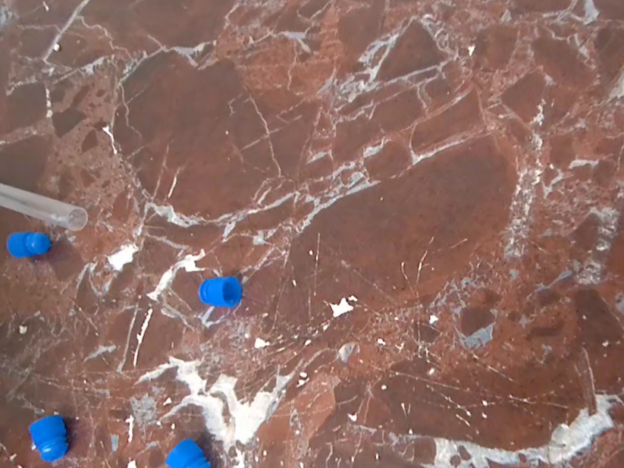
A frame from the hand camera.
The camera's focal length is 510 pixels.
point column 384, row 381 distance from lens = 25.8cm
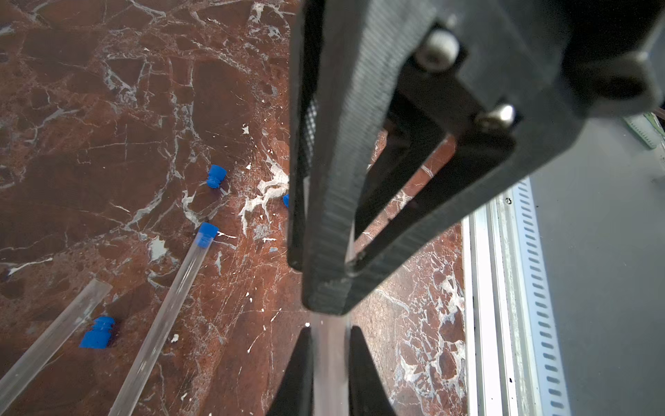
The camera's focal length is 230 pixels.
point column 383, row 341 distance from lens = 24.0cm
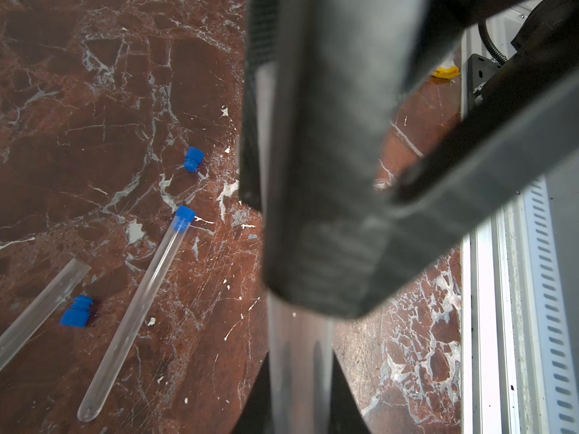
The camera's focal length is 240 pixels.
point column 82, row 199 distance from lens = 23.7cm
